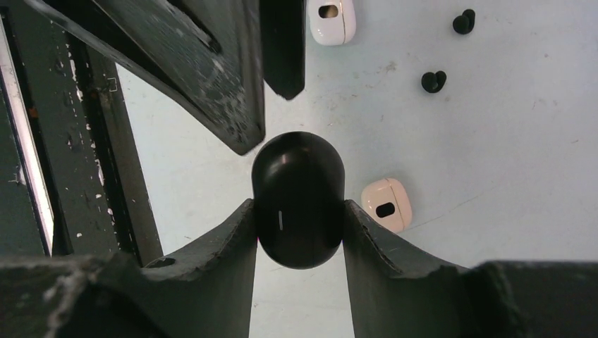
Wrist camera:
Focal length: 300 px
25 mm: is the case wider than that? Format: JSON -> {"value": true}
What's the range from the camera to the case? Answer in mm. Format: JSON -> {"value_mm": 125}
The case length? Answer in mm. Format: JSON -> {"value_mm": 64}
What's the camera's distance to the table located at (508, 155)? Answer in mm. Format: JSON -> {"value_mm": 335}
